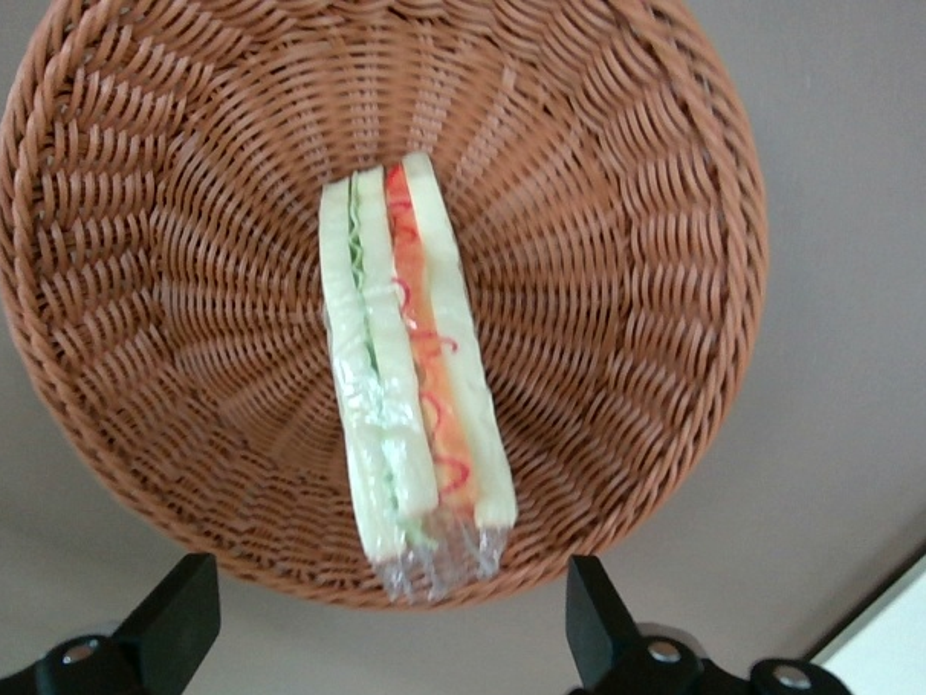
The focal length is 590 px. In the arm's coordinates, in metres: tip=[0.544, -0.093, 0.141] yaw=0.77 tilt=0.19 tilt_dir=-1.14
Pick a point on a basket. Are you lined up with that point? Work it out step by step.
Basket: at (173, 136)
Going straight down, the gripper lands at: (402, 539)
Gap right in the picture ≈ -0.109 m
Gap up in the picture ≈ 0.116 m
Picture right, in the arm's axes = (cos(yaw), sin(yaw)) = (cos(0.77), sin(0.77)) = (0.718, 0.696)
Picture up, in the arm's axes = (-sin(yaw), cos(yaw)) = (-0.696, 0.718)
Move = gap right × picture right + gap up × picture up = -0.109 × (0.718, 0.696) + 0.116 × (-0.696, 0.718) = (-0.159, 0.007) m
Goal = tip + move = (0.544, -0.093) + (-0.159, 0.007) = (0.385, -0.086) m
Distance to move = √((-0.159)² + 0.007²) = 0.159 m
Lined up (within 0.02 m)? 0.159 ≥ 0.02, so no
